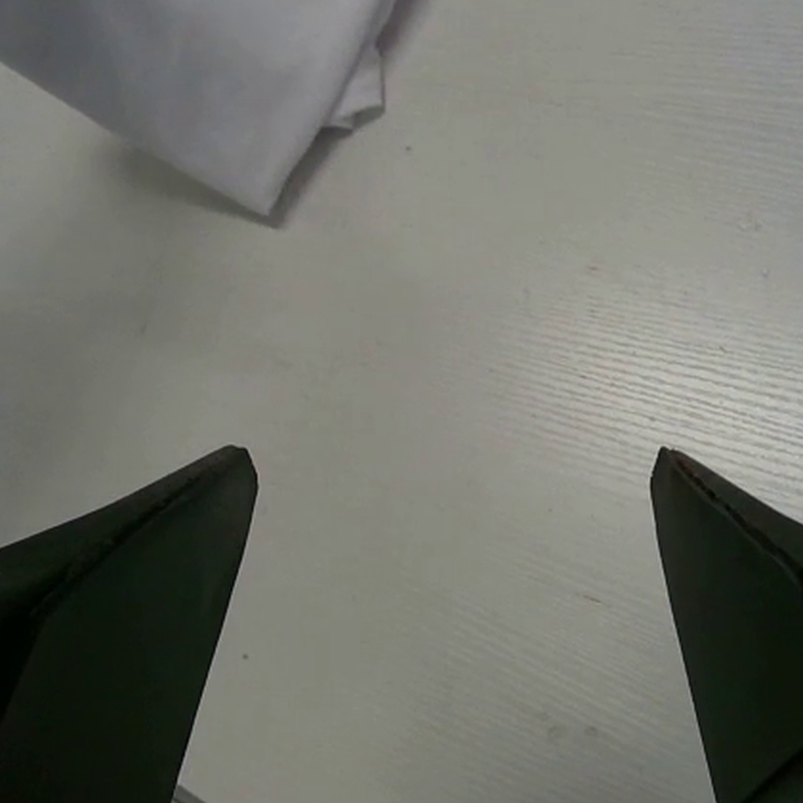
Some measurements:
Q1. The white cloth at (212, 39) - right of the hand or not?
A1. no

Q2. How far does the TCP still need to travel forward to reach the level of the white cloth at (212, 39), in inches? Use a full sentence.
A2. The gripper's remaining advance to be level with the white cloth at (212, 39) is 12.2 in.

